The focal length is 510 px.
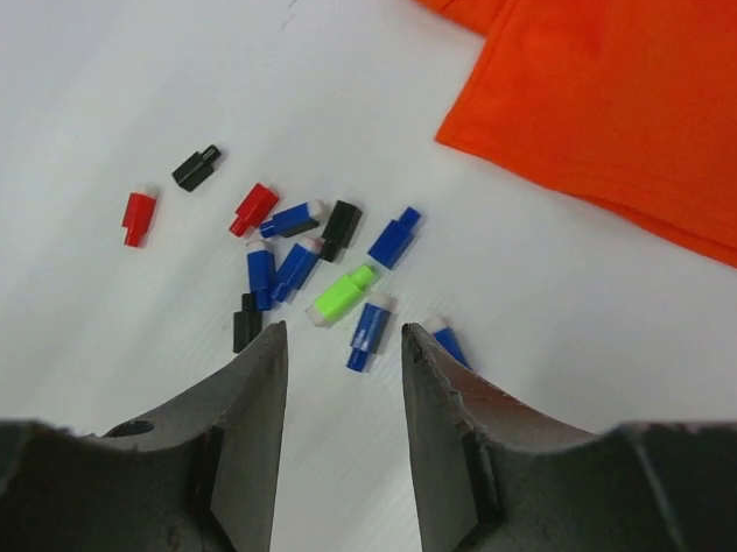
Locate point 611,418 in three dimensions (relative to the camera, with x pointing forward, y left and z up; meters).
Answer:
(0.222, -0.106, -0.062)

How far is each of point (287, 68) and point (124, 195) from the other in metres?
0.142

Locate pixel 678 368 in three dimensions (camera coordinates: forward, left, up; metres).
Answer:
(0.218, -0.132, -0.039)

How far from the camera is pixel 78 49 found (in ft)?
1.270

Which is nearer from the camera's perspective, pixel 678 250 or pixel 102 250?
pixel 678 250

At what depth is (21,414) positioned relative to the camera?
0.331 m

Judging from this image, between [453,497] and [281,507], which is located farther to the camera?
[281,507]

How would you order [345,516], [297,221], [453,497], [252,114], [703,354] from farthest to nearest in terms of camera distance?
[252,114] → [297,221] → [345,516] → [703,354] → [453,497]

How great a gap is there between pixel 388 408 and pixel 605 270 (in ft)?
0.400

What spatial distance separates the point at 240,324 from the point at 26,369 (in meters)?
0.182

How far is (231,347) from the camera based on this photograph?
11.40 inches

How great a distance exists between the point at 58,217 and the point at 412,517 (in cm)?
31.5

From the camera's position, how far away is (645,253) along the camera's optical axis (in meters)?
0.231

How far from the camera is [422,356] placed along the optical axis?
0.367 feet

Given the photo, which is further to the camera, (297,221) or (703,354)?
(297,221)

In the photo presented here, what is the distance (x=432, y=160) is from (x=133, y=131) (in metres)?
0.219

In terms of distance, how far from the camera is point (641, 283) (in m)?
0.229

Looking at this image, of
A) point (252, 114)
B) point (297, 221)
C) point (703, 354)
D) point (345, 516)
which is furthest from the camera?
point (252, 114)

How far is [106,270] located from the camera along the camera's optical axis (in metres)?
0.332

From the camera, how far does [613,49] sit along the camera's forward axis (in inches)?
9.34

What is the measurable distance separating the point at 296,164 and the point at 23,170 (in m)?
0.239

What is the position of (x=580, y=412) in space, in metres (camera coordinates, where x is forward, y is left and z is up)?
(0.227, -0.094, -0.061)

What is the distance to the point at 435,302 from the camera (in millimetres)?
257
